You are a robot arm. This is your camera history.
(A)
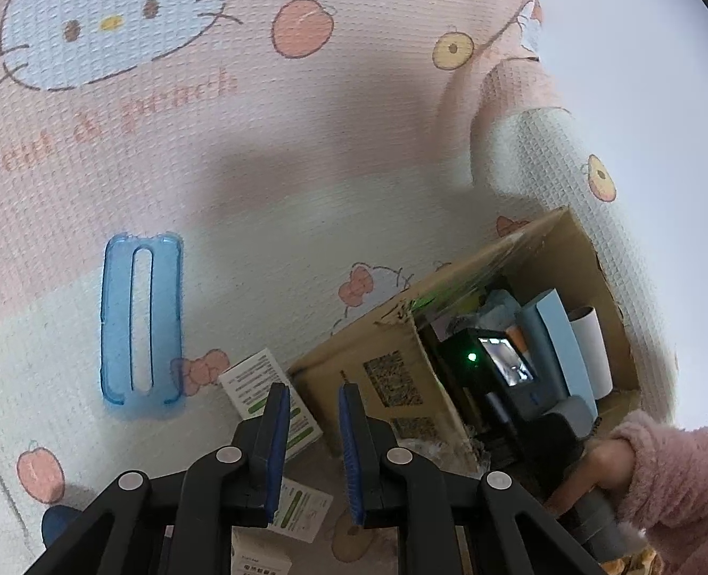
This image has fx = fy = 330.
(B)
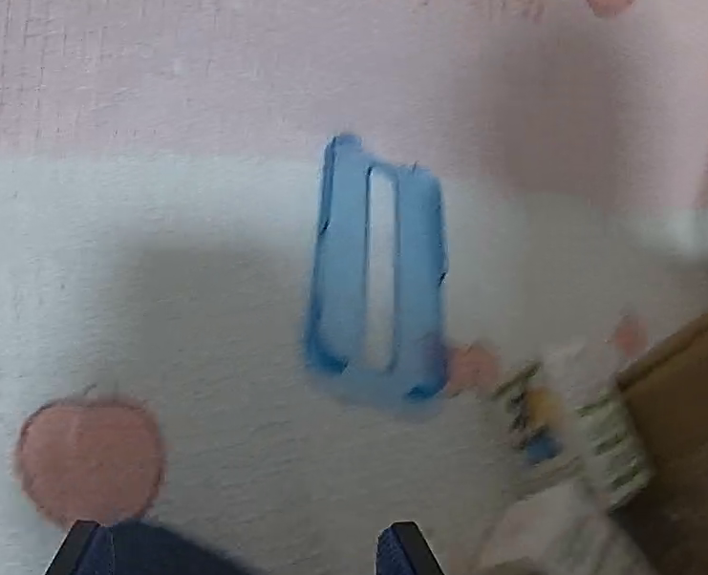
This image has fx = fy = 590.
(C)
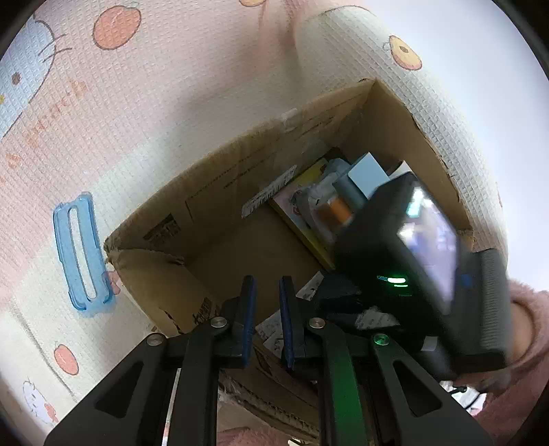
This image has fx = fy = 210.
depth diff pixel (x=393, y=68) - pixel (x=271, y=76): -12 cm
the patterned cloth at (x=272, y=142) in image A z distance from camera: 32 cm
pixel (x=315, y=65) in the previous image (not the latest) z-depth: 33 cm
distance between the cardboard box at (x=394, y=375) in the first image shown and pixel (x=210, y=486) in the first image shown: 11 cm
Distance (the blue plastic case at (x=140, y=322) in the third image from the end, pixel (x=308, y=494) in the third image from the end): 21 cm
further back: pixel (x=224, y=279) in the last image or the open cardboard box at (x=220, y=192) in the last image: pixel (x=224, y=279) in the last image
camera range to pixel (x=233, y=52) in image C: 25 cm
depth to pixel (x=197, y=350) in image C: 6 cm
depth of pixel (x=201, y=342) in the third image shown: 7 cm
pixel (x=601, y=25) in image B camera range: 41 cm
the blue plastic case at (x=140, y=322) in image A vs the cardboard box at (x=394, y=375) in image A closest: the cardboard box
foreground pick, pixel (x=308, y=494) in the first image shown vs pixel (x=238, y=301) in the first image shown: pixel (x=308, y=494) in the first image shown
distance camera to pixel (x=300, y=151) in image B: 34 cm
